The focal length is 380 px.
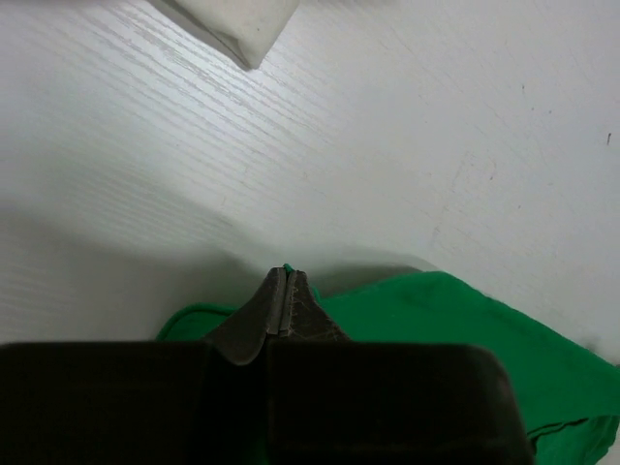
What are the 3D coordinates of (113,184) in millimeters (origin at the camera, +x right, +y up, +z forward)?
(-76, 21, 153)

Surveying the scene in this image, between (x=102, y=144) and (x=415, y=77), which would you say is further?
(x=415, y=77)

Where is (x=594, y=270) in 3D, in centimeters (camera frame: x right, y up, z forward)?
(27.7, -3.3, 35.7)

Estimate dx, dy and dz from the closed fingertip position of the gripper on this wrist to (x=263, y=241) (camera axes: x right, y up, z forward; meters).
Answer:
(-0.014, 0.014, 0.041)

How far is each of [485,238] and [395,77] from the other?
13.8 centimetres

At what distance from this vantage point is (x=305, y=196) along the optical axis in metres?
0.194

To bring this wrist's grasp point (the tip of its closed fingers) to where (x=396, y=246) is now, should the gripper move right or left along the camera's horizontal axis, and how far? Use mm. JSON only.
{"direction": "right", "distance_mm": 63}

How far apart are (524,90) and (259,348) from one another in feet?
0.849

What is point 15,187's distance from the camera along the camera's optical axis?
13.8 centimetres

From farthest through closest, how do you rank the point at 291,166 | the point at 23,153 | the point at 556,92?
the point at 556,92, the point at 291,166, the point at 23,153

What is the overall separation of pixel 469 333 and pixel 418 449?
272 mm

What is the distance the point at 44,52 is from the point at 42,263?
0.078 metres

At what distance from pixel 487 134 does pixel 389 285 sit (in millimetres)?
117

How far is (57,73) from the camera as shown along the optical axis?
13.4 cm

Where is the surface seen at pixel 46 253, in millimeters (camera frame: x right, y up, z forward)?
(-101, -7, 148)

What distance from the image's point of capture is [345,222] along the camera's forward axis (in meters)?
0.210

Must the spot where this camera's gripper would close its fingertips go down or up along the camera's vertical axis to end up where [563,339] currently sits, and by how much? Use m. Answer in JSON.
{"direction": "down", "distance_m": 0.075}

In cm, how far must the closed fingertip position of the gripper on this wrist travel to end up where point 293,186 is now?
5.8

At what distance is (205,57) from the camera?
0.155 m

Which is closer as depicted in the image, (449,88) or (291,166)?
(291,166)

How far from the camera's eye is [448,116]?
0.732ft

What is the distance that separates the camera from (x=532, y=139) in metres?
0.263

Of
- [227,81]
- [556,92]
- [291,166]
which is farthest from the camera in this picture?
[556,92]

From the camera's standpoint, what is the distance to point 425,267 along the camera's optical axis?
0.249m

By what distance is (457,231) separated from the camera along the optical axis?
0.254 m

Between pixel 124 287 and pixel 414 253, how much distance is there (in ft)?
0.547

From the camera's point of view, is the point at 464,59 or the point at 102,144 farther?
the point at 464,59
